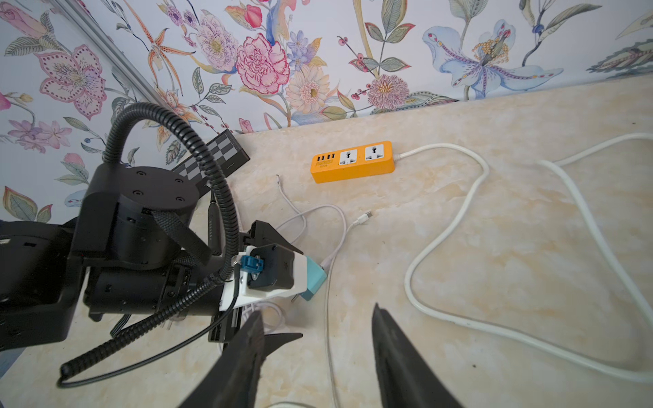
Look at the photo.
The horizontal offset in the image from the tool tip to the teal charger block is 6 mm left.
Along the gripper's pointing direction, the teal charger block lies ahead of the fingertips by 184 mm.
